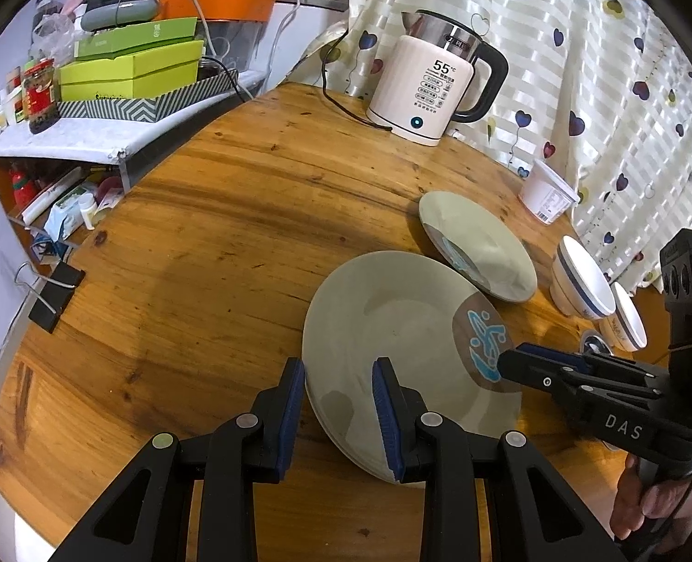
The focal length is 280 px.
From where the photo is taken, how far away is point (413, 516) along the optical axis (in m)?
0.111

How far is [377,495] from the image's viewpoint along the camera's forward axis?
0.116 meters

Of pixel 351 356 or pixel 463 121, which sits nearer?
pixel 351 356

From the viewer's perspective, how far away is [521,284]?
0.804 ft

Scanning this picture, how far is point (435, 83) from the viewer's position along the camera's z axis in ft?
1.147

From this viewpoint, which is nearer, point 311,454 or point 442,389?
point 311,454

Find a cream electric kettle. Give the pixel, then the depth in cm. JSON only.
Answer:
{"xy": [429, 87], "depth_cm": 35.7}

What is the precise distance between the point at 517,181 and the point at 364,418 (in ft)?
2.200

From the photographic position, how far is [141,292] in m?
0.142

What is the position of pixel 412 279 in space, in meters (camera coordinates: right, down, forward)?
(0.043, -0.001, 0.181)

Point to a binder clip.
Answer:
(47, 293)

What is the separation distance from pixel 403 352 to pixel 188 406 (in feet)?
0.393

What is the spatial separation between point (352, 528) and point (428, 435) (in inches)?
3.43

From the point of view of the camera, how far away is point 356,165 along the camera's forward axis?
1.003 ft

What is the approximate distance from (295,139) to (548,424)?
396 millimetres

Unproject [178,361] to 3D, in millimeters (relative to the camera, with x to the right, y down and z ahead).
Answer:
(-89, 42, 128)

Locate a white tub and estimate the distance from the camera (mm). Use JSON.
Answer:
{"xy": [547, 192], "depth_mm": 393}

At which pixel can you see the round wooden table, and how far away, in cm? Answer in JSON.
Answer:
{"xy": [208, 243], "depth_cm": 18.0}

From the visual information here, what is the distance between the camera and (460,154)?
0.492 metres

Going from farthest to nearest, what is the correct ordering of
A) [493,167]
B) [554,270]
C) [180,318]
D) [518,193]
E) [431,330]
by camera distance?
[493,167], [518,193], [554,270], [431,330], [180,318]

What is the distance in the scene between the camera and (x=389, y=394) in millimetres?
91
